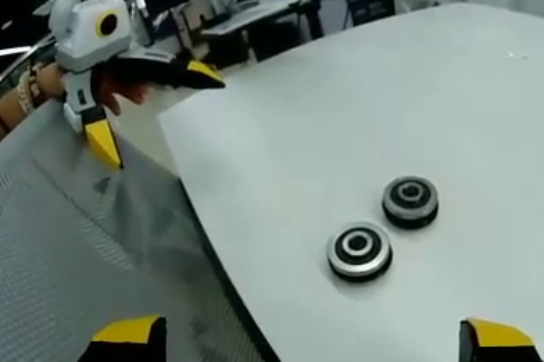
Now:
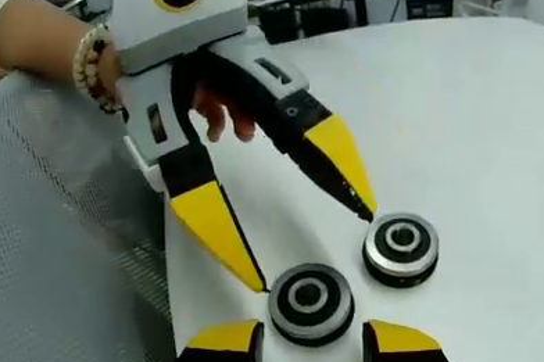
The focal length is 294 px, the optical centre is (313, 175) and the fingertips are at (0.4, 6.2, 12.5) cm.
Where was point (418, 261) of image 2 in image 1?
[424, 206]
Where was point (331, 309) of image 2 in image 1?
[376, 251]
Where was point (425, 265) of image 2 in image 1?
[430, 209]
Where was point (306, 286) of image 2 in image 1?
[355, 237]
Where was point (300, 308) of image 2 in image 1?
[353, 252]
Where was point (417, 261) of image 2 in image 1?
[423, 206]
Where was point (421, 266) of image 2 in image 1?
[427, 210]
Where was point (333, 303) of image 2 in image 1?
[377, 246]
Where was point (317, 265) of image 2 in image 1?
[355, 223]
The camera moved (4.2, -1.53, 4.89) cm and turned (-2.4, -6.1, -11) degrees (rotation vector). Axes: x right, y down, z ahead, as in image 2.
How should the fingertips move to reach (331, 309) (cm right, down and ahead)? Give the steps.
Same point in image 1: (376, 251)
Lens distortion: small
Corrected for the turn = (376, 251) rotated by (2.4, 6.1, 11) degrees = (394, 254)
Parallax in x = 394 - 331 = 63 px
Pixels from centre = 394 - 313 = 81 px
Depth = (focal length · move right - pixels from centre · move ahead) / parallax = (294 · 4.2 - 81 · 4.89) / 63 = (1234.8 - 396.09) / 63 = 838.71 / 63 = 13.3 cm
Right of the camera ≈ 0.9 cm
Down from the camera ≈ 6.5 cm
Offset = (right, down, depth) - fingertips = (0.9, 6.5, 13.3) - (0.4, 6.2, 12.5) = (0.5, 0.3, 0.8) cm
Would closing now pinch that exact spot? maybe
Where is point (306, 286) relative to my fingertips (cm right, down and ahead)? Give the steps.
Same point in image 1: (355, 237)
Lens distortion: small
Corrected for the turn = (355, 237) rotated by (2.4, 6.1, 11) degrees = (375, 235)
Parallax in x = 375 - 306 = 69 px
Pixels from centre = 375 - 313 = 62 px
Depth = (focal length · move right - pixels from centre · move ahead) / parallax = (294 · 4.2 - 62 · 4.89) / 69 = (1234.8 - 303.18) / 69 = 931.62 / 69 = 13.5 cm
Right of the camera ≈ -0.4 cm
Down from the camera ≈ 5.3 cm
Offset = (right, down, depth) - fingertips = (-0.4, 5.3, 13.5) - (0.4, 6.2, 12.5) = (-0.8, -0.9, 1.0) cm
Would closing now pinch that exact spot? maybe
